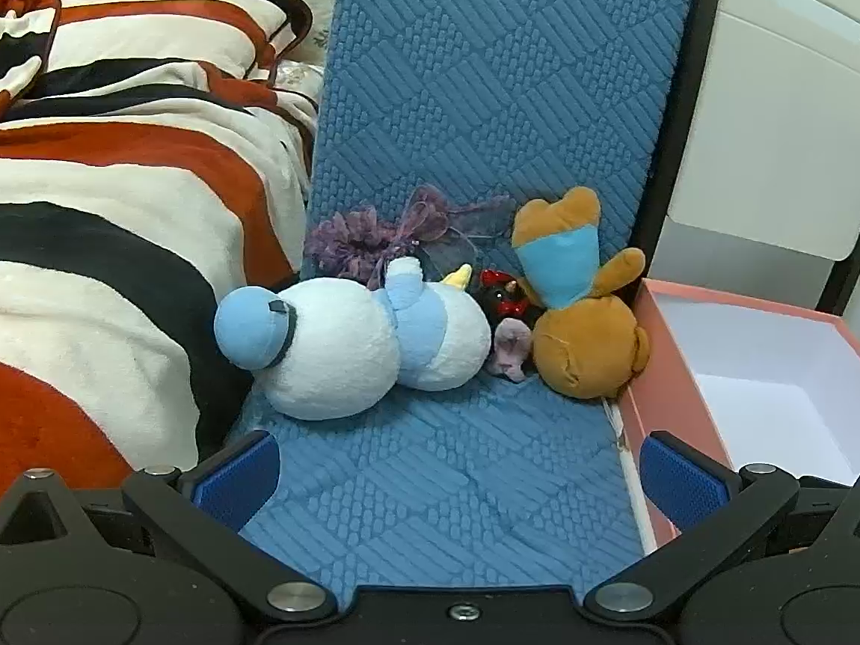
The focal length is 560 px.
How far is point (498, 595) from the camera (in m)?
0.064
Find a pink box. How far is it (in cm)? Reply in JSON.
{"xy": [750, 380], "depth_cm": 60.7}
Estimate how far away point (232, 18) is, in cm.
81.8
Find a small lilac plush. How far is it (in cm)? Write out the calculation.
Location: (513, 336)
Edges: (503, 376), (519, 320)
Apparent size = sqrt((519 - 503)^2 + (376 - 320)^2) = 58 px
Actual size: about 5.9 cm
Distance = focal length * actual size / apparent size = 560 * 5.9 / 58 = 57.0 cm
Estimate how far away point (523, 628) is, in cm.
5.7
